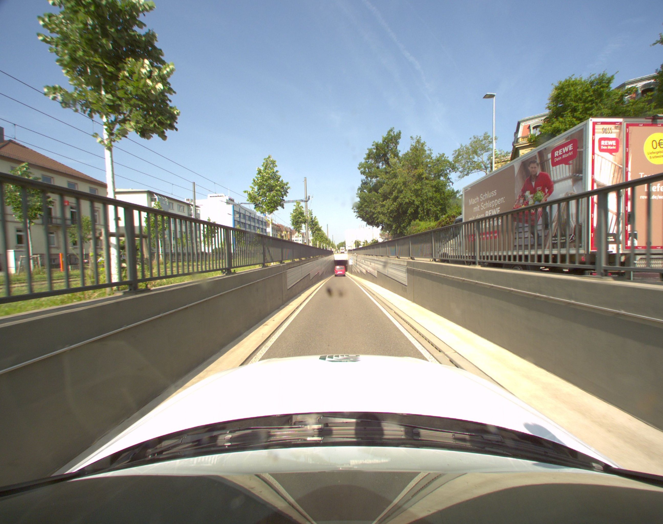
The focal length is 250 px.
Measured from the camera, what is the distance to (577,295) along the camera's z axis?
2.84 m

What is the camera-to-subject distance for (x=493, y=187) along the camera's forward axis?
6596 millimetres

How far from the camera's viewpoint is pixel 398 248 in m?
12.3

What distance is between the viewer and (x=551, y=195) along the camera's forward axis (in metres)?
4.82

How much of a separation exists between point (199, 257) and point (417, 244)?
292 inches

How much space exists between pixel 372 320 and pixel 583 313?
4400mm

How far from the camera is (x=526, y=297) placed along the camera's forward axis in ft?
11.9

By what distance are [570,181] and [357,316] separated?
5.42 m

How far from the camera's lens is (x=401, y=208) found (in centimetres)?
3687

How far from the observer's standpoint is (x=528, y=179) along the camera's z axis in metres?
5.40

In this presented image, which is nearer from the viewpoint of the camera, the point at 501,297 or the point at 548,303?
the point at 548,303

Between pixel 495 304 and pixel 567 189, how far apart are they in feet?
8.11

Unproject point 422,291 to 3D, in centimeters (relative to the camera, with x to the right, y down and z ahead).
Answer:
(287, 103, 828)

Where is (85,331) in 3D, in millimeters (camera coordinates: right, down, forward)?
(-2077, 579, 2053)

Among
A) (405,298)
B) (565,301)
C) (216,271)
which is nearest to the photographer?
(565,301)

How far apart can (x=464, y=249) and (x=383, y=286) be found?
9645 millimetres

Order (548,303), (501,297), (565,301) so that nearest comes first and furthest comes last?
(565,301) → (548,303) → (501,297)

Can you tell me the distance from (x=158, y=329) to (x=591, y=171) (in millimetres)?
6758

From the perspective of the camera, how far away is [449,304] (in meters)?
6.21

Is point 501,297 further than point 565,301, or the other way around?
point 501,297

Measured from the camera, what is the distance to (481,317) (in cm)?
476

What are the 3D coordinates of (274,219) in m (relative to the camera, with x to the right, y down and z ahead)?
(-3.49, -2.28, 14.03)

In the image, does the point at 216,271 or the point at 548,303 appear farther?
the point at 216,271
